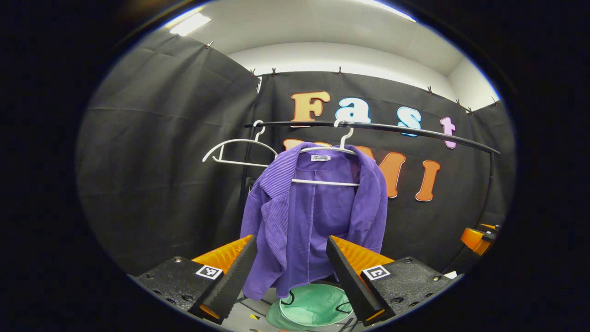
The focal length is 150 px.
[request] what is distance of the spot at pixel (309, 266) to the camera
(Unit: cm) Digits only.
[reply] 44.8
[request] Measure the spot at pixel (309, 101) to the spot at pixel (255, 178), straight line. (Unit: cm) Digits only.
[reply] 78.6
[request] Measure the straight-line distance from the spot at pixel (334, 143) to the spot at pixel (322, 151). (Unit: cm) Digits only.
[reply] 58.9
